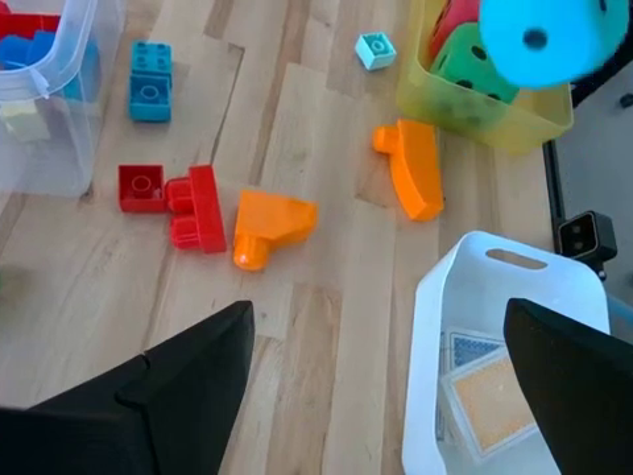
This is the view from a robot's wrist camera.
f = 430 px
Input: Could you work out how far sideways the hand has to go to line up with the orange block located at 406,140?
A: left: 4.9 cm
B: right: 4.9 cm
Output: B: right: 4.9 cm
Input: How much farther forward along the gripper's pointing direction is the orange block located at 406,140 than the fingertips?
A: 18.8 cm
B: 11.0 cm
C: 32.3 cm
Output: C: 32.3 cm
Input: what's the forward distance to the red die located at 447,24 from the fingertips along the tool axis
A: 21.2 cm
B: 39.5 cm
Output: B: 39.5 cm
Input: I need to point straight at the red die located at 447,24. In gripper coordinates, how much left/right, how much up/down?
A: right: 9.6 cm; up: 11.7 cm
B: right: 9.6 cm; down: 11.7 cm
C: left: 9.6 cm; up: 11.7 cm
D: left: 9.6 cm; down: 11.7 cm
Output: A: right: 9.6 cm; up: 11.7 cm
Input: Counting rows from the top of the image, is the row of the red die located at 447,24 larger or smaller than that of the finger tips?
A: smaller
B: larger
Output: A: smaller
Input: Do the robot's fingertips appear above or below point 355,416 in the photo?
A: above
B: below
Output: A: above
